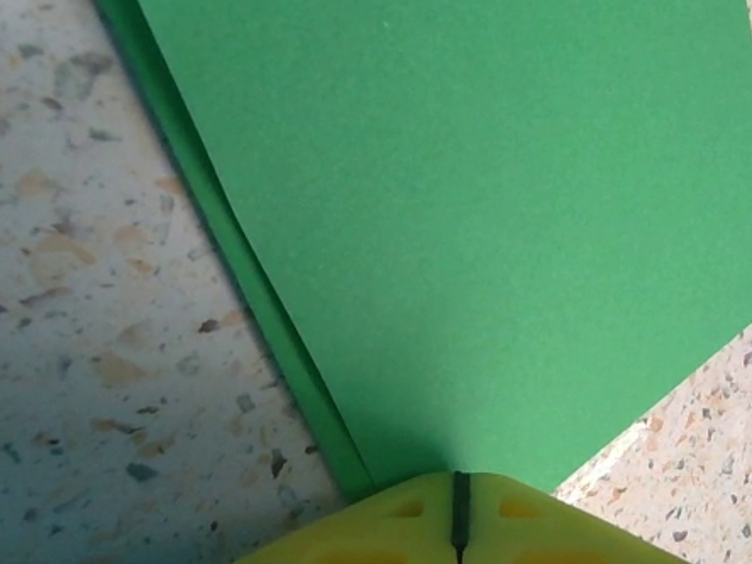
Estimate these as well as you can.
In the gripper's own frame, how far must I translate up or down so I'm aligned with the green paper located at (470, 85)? up 55 mm
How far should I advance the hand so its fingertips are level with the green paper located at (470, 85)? 20 mm
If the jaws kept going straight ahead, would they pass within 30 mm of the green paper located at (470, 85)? no
